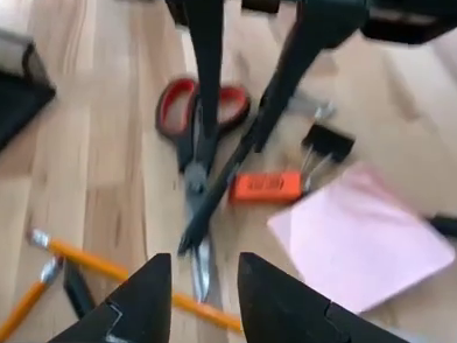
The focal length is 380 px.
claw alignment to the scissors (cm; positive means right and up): (-1.0, 2.7)
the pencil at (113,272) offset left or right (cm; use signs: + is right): -5.1
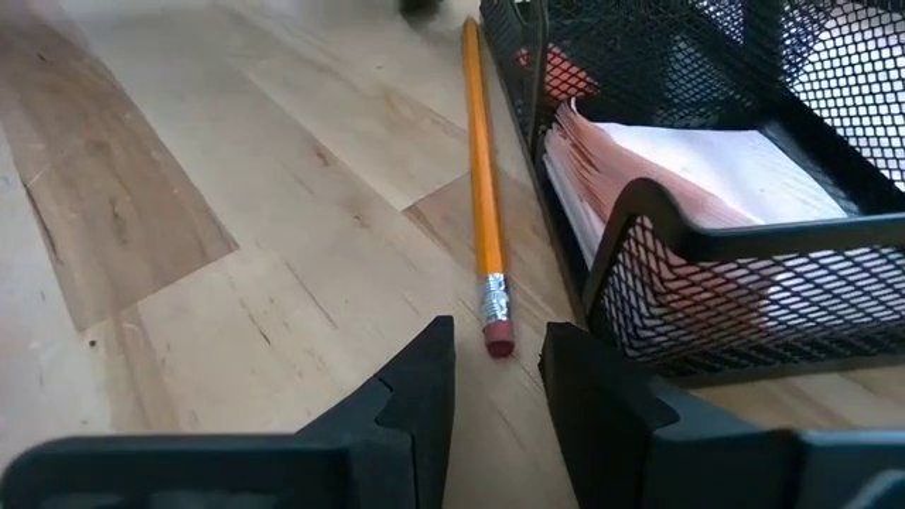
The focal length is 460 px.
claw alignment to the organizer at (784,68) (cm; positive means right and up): (10.0, 6.1)
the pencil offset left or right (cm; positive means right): -0.4
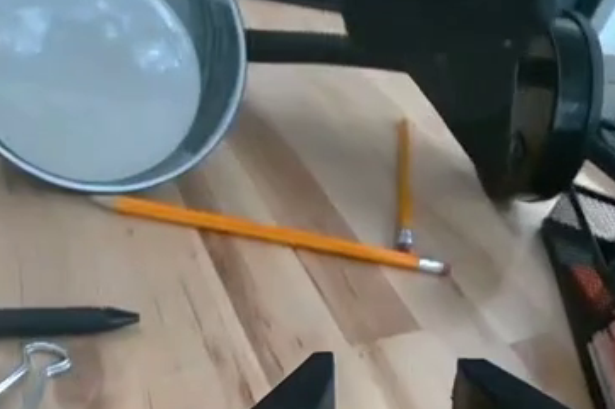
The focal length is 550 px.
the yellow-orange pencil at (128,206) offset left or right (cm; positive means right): -11.5
